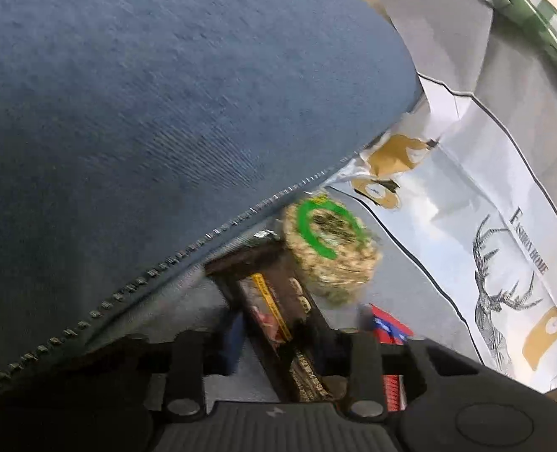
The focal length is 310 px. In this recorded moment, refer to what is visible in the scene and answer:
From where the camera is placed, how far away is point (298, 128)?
11.9 centimetres

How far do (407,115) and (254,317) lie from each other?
0.27 m

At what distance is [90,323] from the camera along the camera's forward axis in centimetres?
9.7

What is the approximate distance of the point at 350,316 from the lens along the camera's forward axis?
213 millimetres

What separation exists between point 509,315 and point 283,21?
19.38 inches

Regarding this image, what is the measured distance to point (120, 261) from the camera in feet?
0.28

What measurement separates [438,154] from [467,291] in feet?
0.61

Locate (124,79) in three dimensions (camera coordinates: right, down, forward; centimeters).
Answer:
(-2.7, -2.6, 4.6)

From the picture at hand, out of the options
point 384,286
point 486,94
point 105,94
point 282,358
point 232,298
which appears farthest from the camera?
point 486,94

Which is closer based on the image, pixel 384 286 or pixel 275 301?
pixel 275 301

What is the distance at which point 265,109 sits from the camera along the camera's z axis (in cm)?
9.1

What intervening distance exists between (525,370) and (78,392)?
21.90 inches

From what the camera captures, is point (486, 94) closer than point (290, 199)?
No

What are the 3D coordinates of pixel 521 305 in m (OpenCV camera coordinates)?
(0.382, 0.118, 0.369)

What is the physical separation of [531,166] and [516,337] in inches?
10.16

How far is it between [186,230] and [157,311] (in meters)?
0.06

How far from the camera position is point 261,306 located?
15.0cm

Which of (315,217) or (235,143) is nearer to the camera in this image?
(235,143)

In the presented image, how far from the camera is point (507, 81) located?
31.3 centimetres

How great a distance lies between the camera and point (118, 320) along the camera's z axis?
12.6cm

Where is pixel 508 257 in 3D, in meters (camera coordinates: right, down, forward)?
(0.341, 0.042, 0.372)

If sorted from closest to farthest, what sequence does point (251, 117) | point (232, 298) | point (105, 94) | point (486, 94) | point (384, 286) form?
point (105, 94) → point (251, 117) → point (232, 298) → point (384, 286) → point (486, 94)

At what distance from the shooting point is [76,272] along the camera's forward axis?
6.7cm
